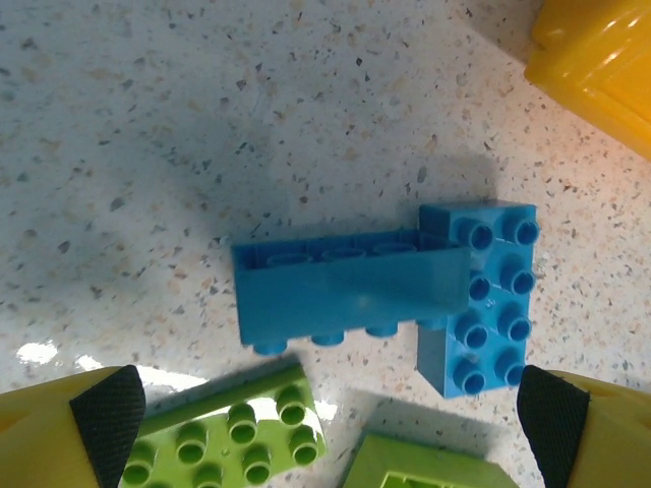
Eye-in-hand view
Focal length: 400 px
Q1. If a horizontal line swept down the image from its top edge, which would it touch first, the light green brick seen at (245, 434) or the blue lego seen at (317, 289)?
A1. the blue lego

Q2. If y grows downward from the top of the photo, does the light green brick seen at (245, 434) have a bigger y than the blue lego seen at (317, 289)?
A2. yes

